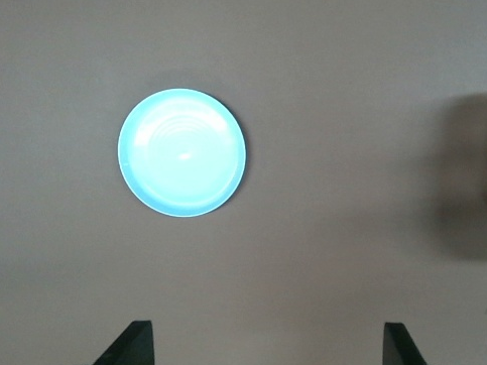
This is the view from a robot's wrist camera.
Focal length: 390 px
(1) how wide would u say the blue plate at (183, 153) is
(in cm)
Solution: about 18.5 centimeters
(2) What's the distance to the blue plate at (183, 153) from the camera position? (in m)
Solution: about 0.571 meters
